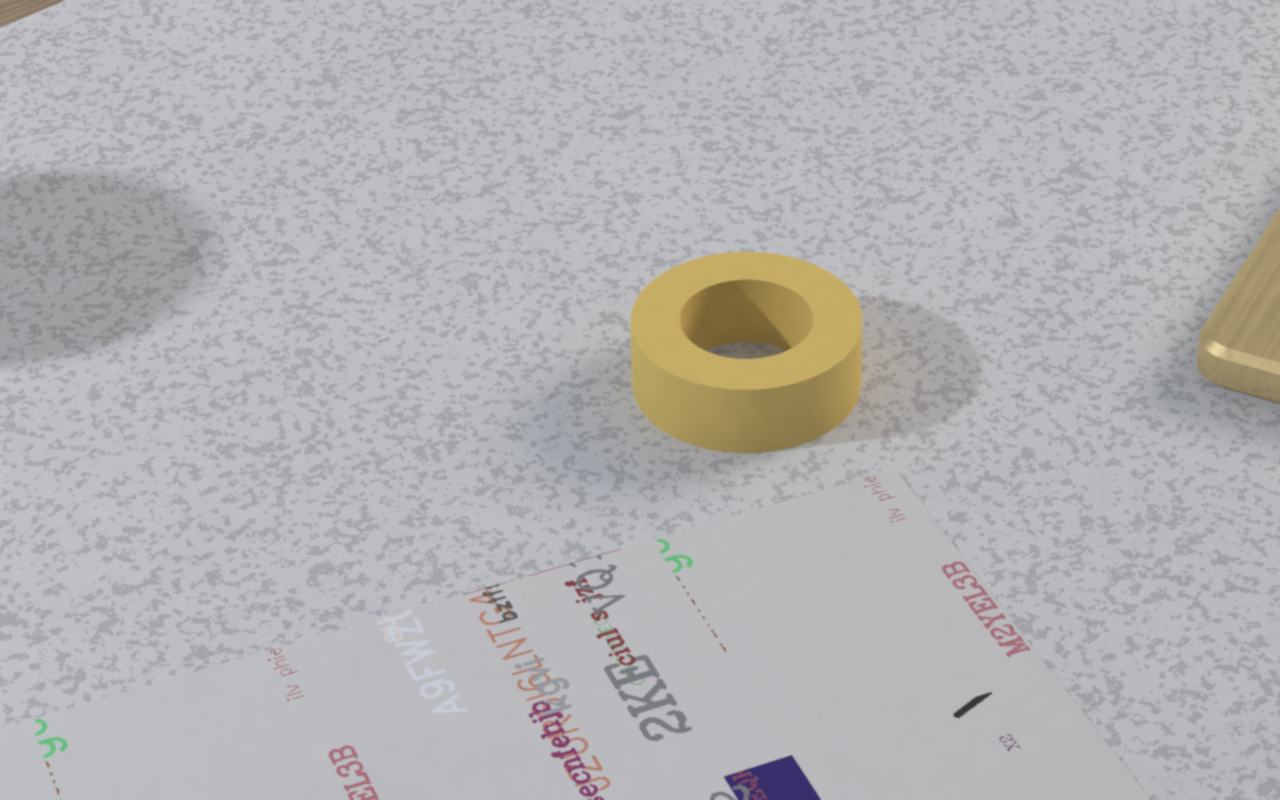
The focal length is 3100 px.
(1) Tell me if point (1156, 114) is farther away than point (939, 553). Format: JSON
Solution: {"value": true}
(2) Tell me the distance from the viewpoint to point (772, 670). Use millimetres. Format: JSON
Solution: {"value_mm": 670}
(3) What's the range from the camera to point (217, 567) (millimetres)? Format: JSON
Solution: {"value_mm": 702}
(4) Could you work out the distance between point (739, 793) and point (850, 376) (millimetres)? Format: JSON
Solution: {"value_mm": 130}
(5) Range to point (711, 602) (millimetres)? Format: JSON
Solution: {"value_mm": 688}
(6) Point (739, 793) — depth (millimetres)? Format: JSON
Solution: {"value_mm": 641}
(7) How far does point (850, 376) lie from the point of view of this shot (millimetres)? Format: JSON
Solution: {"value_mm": 734}
